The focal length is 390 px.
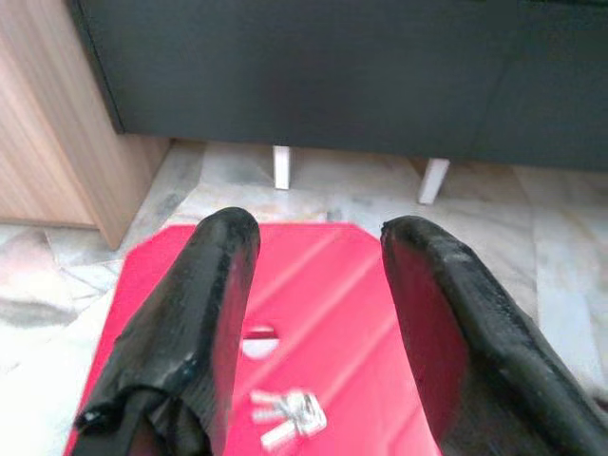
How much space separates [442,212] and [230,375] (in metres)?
1.071

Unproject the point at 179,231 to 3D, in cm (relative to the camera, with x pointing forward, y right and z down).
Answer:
(40.4, -12.8, 1.1)

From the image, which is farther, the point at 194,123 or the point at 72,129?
the point at 194,123

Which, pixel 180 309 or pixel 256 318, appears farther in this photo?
pixel 256 318

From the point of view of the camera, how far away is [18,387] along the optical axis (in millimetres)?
722

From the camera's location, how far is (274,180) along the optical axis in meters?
1.120

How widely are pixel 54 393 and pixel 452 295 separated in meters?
0.866

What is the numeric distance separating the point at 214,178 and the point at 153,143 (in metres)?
0.188

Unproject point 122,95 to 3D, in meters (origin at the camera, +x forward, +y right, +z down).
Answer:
(0.810, -0.376, -0.264)

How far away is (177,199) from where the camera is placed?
3.477ft

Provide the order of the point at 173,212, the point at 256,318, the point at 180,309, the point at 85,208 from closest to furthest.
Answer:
the point at 180,309 < the point at 256,318 < the point at 85,208 < the point at 173,212

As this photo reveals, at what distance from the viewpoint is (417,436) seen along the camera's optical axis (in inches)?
10.73

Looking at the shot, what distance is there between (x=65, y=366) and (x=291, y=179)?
704 millimetres

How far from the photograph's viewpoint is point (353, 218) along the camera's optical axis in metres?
1.029

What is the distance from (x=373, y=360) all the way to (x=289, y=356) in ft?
0.225

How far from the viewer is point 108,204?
88.0cm

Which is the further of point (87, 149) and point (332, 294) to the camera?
point (87, 149)

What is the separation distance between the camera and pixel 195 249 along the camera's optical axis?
0.073m

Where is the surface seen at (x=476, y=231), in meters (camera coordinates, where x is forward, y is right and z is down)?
(1.017, 0.467, 0.027)

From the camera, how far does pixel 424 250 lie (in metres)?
0.077

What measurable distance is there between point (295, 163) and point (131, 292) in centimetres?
86.9

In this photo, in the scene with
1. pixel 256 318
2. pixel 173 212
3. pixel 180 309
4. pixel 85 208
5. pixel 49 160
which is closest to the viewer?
pixel 180 309

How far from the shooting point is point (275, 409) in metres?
0.280
